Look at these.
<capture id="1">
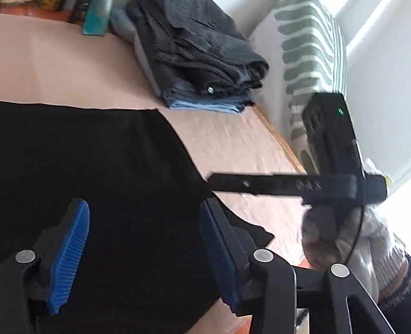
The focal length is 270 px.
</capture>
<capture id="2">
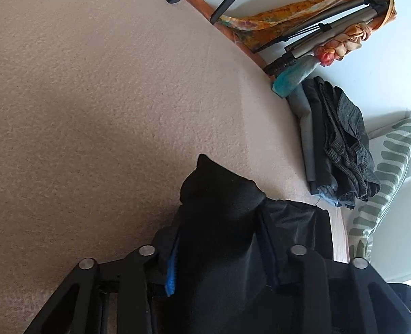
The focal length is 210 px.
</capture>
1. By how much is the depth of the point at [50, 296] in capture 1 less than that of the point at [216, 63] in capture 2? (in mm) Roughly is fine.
174 mm.
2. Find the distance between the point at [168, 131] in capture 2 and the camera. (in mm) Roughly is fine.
150 mm.
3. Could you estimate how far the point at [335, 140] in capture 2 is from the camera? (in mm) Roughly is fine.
301 mm.
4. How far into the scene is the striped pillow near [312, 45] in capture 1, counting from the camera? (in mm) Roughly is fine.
680 mm.
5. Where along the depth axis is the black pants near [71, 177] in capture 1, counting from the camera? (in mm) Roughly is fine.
221 mm.
